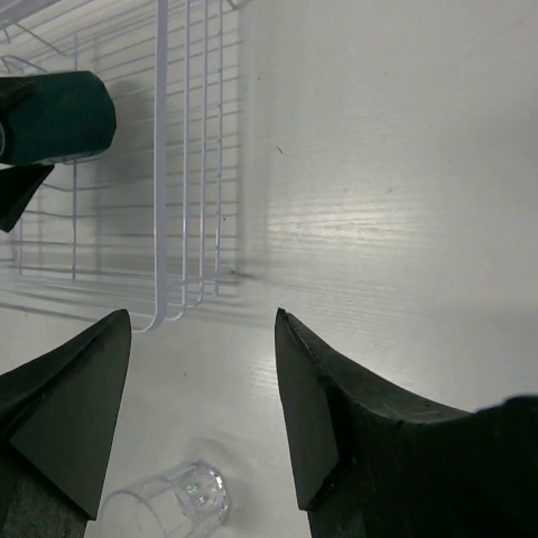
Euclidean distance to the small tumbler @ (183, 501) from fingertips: 0.35 m
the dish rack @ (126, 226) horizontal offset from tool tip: Left by 0.09 m
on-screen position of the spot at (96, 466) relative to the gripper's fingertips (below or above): Below
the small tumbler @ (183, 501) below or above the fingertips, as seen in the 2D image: Below
